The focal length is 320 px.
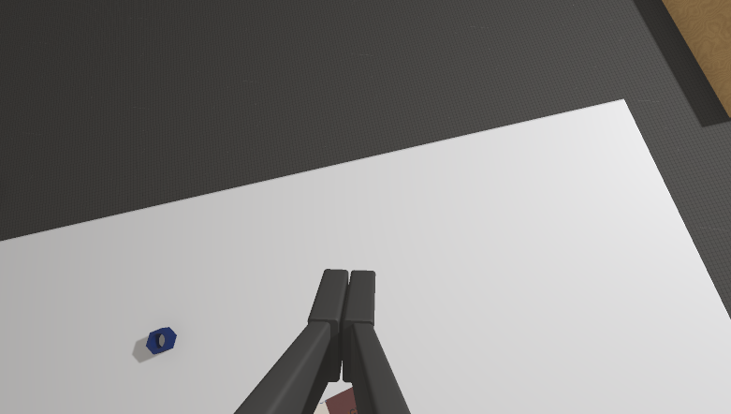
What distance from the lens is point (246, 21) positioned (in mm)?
1127

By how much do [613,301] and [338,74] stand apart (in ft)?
3.23

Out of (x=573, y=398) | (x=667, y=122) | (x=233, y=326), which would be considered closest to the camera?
(x=573, y=398)

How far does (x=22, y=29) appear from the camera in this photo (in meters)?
1.24

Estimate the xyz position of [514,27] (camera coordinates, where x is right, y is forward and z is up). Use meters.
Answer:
(0.473, 1.001, 0.569)

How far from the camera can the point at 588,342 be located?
0.21 metres

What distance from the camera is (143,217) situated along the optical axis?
0.27 meters

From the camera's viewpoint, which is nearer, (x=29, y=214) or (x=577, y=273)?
(x=577, y=273)

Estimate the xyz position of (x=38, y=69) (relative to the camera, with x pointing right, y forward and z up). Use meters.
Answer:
(-1.168, 1.173, 0.491)

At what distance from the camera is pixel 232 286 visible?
249 mm

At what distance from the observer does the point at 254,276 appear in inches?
9.81

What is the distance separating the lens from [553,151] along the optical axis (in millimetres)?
249

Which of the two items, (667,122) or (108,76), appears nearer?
(667,122)

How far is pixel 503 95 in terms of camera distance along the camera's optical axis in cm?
94.4

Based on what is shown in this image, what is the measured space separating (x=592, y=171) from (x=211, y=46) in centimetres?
124.1

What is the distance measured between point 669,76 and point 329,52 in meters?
1.02

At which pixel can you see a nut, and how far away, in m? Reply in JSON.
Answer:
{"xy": [154, 340], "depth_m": 0.241}

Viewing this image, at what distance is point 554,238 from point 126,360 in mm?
333
